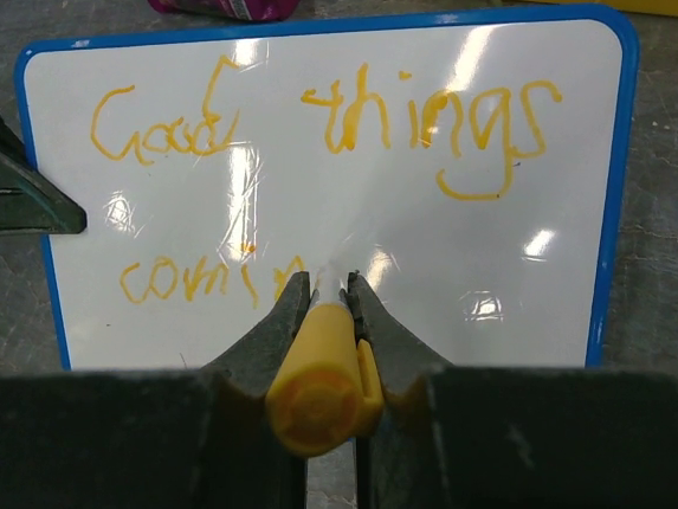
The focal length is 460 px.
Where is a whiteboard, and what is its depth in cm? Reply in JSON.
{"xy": [200, 146], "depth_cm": 22.8}
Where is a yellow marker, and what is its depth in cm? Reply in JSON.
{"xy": [323, 400], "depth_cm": 6.2}
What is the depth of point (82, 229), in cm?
25.7
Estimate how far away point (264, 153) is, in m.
0.22
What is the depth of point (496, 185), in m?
0.19
